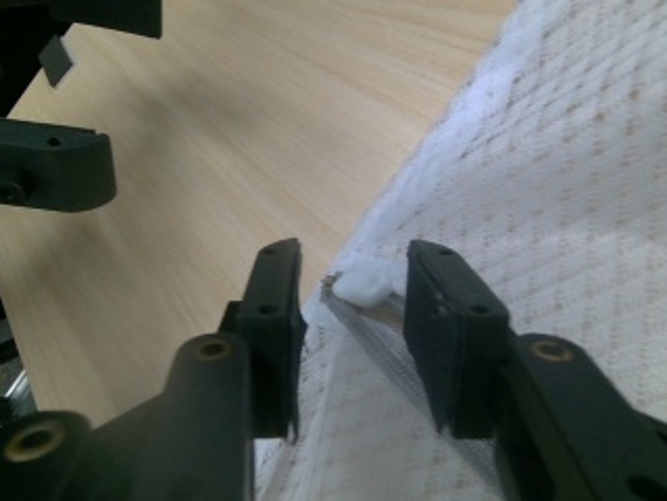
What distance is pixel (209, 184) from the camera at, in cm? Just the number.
18.7
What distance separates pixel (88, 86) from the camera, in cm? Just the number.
26.1
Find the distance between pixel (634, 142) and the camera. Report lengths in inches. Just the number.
4.4
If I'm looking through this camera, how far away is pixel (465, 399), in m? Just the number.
0.075
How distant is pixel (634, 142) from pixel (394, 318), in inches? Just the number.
2.8
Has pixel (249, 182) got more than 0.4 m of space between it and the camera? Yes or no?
no
